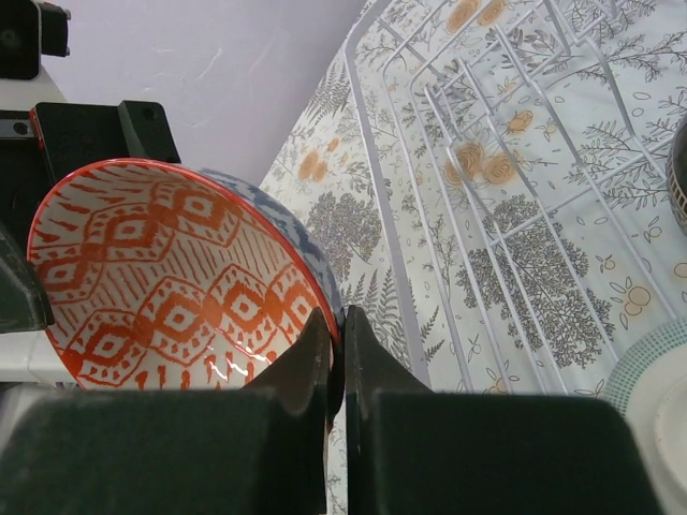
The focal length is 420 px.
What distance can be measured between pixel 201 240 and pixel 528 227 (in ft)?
0.742

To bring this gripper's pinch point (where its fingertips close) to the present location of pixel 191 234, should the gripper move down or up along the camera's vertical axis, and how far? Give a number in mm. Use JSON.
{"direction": "up", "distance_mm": 30}

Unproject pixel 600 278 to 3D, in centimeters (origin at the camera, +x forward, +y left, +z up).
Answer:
(24.7, -15.2, -1.0)

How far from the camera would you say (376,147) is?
0.473 meters

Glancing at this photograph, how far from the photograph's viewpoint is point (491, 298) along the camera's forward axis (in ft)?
0.986

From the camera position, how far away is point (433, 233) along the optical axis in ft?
1.197

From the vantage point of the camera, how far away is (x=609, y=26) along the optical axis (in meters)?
0.294

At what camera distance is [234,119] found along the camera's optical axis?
67.7 centimetres

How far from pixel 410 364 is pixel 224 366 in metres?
0.195

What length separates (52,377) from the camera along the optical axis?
0.452m

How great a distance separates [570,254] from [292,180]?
16.82 inches

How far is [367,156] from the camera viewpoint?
48.0 centimetres

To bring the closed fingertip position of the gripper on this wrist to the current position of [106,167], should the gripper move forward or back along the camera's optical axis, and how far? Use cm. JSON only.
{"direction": "back", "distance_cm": 2.5}

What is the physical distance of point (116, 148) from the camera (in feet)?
0.740

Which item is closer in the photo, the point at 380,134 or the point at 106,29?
the point at 380,134

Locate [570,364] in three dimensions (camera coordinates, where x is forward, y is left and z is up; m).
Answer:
(0.245, -0.133, -0.060)

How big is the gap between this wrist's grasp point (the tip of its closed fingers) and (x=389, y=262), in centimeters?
25.1

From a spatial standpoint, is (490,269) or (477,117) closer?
(490,269)

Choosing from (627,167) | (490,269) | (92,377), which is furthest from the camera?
(490,269)

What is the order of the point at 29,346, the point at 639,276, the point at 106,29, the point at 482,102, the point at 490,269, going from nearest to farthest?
the point at 639,276, the point at 490,269, the point at 482,102, the point at 29,346, the point at 106,29

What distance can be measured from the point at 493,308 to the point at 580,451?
0.280m

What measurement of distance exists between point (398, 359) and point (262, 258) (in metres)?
0.216

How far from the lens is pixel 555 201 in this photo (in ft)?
0.935

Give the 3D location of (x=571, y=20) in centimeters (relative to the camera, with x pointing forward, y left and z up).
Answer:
(32.1, -17.5, 18.6)

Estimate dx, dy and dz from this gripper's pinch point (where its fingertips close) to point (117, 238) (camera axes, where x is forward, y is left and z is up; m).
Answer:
(0.007, 0.083, 0.028)

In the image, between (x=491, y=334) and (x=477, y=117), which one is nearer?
(x=491, y=334)

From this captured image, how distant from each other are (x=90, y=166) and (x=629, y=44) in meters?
0.329
